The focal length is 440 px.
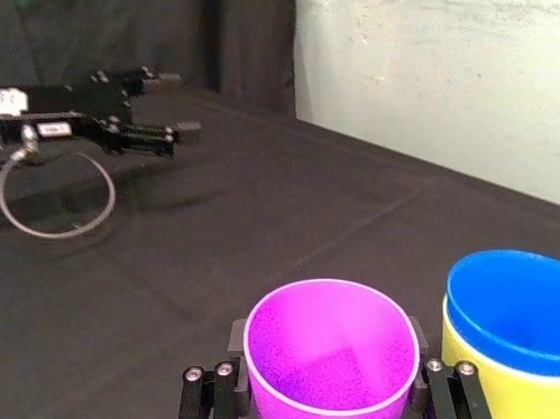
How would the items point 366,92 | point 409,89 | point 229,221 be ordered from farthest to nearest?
point 366,92
point 409,89
point 229,221

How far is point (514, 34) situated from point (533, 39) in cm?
3.0

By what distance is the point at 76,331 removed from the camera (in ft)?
0.957

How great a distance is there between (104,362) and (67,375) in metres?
0.021

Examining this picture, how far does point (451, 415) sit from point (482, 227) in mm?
282

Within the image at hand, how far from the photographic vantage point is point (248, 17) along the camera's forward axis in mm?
882

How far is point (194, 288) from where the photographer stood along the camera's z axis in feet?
1.071

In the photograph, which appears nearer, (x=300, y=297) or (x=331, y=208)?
(x=300, y=297)

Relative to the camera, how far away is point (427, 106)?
0.792 metres

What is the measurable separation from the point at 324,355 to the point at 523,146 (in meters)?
0.631

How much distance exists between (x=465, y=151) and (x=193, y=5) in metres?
0.555

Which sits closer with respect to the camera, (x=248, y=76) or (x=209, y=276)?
(x=209, y=276)

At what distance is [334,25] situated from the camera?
0.900 m

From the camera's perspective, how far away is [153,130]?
1.174 ft

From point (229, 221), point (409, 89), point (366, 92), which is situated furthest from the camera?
point (366, 92)

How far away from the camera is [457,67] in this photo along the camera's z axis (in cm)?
72.6

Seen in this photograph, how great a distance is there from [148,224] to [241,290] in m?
0.134

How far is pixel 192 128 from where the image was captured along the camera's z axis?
369mm

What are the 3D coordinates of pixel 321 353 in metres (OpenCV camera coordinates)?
(0.018, 0.063, 0.190)

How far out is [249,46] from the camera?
90.9cm

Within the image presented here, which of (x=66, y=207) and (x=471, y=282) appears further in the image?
(x=66, y=207)

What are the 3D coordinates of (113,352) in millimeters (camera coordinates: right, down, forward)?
(-103, 89, 275)

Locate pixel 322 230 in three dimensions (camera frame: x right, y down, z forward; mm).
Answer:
(38, 19, 393)
